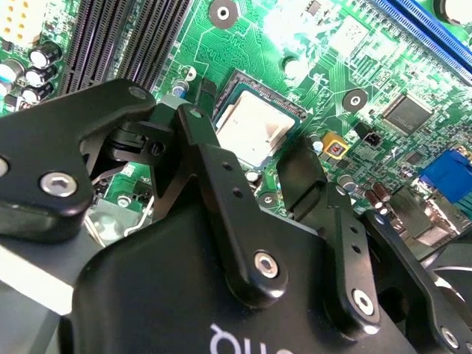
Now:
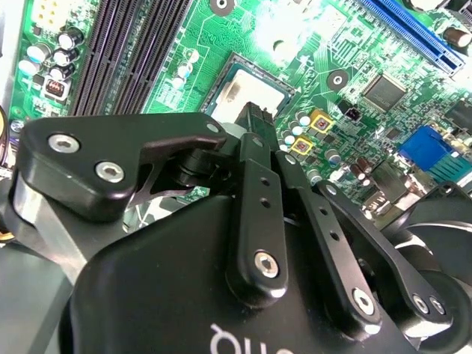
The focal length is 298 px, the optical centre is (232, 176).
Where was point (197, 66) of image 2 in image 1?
[194, 84]
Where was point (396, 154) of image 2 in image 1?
[416, 180]
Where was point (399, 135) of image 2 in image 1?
[420, 160]
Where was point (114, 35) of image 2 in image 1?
[97, 51]
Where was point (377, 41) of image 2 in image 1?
[402, 57]
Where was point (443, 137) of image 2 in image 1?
[471, 162]
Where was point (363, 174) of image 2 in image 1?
[380, 203]
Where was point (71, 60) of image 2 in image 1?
[47, 80]
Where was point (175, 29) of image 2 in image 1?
[169, 43]
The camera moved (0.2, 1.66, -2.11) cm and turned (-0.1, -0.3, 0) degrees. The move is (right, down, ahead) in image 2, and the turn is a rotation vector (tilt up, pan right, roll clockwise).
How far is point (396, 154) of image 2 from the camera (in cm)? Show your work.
Match in image 1: (416, 180)
Lens distortion: small
With the camera's turn undone = (416, 180) rotated by (0.1, 0.3, 0) degrees = (418, 179)
Disparity in y = 179 − 154 = 25 px
Pixels from centre = 179 − 176 = 3 px
Depth = (focal length × move down − pixels from centre × move ahead) / disparity = (298 × 1.66 − 3 × (-2.11)) / 25 = (494.68 − (-6.33)) / 25 = 501.01 / 25 = 20.0 cm
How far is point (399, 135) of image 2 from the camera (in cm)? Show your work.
Match in image 1: (420, 160)
Lens distortion: small
With the camera's turn undone = (420, 160) rotated by (0.1, 0.3, 0) degrees = (422, 159)
Disparity in y = 159 − 135 = 24 px
Pixels from centre = 159 − 176 = -17 px
Depth = (focal length × move down − pixels from centre × move ahead) / disparity = (298 × 1.66 − (-17) × (-2.11)) / 24 = (494.68 − 35.87) / 24 = 458.81 / 24 = 19.1 cm
